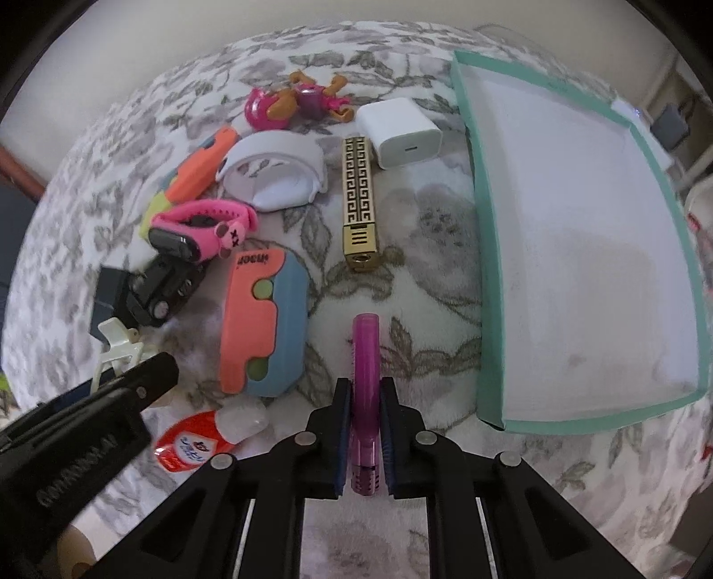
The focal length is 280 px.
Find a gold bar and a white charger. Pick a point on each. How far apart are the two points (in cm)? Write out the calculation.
Gold bar: at (360, 238), depth ≈ 12.6 cm
White charger: at (402, 135), depth ≈ 13.1 cm
Offset across the image ≈ 7.0 cm
Depth offset = 13.1 - 12.6 = 0.5 cm
Distance = √(offset across the image² + depth offset²) = √(7.0² + 0.5²) = 7.0 cm
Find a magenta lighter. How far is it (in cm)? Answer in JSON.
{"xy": [365, 328], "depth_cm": 11.2}
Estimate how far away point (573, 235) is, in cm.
13.4
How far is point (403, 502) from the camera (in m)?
0.113
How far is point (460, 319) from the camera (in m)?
0.133
